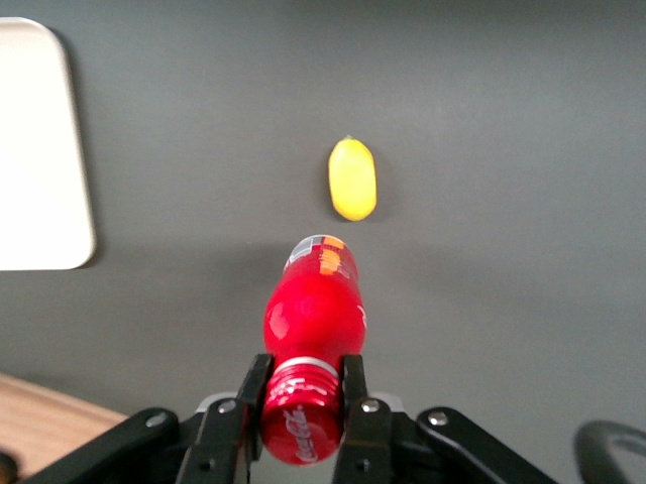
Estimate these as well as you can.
**whats closer to the camera the bottle @ (314, 318) or the tray @ (41, 151)**
the bottle

**distance camera the spot at (257, 207)**
17 in

**The spot at (420, 468): more than 9.2 in from the lens or not?**
nope

**Which is farther from the spot the photo was taken from, the spot at (157, 346) or the spot at (449, 458)?**
the spot at (157, 346)

**Please report the distance between the lens and the spot at (623, 51).**
16 in

**Are the camera and the spot at (577, 88) separated by more than 12 in?**
yep

